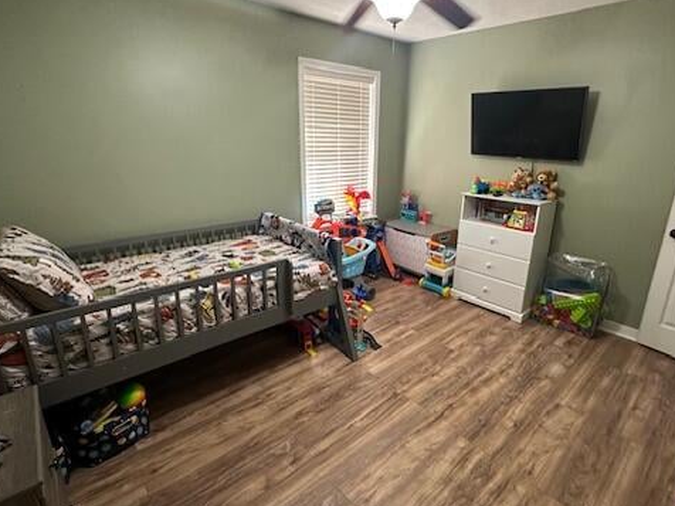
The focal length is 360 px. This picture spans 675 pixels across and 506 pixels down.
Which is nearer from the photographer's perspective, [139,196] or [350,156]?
[139,196]

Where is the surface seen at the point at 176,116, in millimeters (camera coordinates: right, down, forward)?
(-1114, -963, 2581)

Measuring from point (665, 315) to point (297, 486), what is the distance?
8.81ft

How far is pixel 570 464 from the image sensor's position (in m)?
1.65

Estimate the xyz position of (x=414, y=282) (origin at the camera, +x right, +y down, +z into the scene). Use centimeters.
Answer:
(83, 30, 368)

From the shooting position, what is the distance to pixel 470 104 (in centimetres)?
327

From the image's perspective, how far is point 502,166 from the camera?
3127 mm

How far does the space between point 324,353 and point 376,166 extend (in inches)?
85.8

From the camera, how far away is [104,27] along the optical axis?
2.24m

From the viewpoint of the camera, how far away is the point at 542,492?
1527mm

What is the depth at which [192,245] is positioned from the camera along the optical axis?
9.34ft

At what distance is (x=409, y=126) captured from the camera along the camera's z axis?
12.8 feet

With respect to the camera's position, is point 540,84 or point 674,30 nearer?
point 674,30

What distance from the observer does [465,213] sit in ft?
10.4

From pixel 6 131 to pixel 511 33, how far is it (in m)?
3.59

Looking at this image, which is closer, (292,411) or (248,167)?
(292,411)

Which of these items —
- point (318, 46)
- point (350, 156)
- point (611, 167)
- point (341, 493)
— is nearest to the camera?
point (341, 493)

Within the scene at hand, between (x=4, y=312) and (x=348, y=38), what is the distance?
3.13 m

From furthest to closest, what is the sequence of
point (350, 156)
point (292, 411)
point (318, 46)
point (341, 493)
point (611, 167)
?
point (350, 156) → point (318, 46) → point (611, 167) → point (292, 411) → point (341, 493)

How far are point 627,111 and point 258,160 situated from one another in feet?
9.27

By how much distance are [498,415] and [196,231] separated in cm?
242

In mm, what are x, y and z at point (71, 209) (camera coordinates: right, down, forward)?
(-1645, -282, 2374)

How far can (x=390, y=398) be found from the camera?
2096mm
